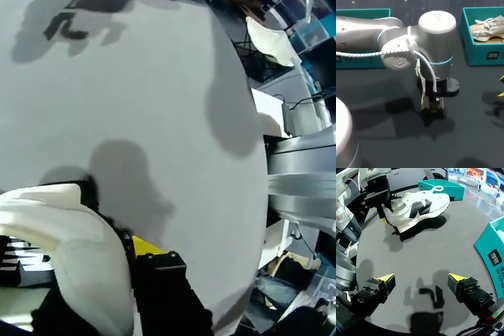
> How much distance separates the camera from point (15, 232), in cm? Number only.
5.6
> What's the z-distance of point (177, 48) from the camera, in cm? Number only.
24.3
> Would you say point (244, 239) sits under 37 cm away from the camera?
yes
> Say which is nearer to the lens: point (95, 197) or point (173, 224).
point (95, 197)
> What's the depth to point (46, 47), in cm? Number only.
16.0
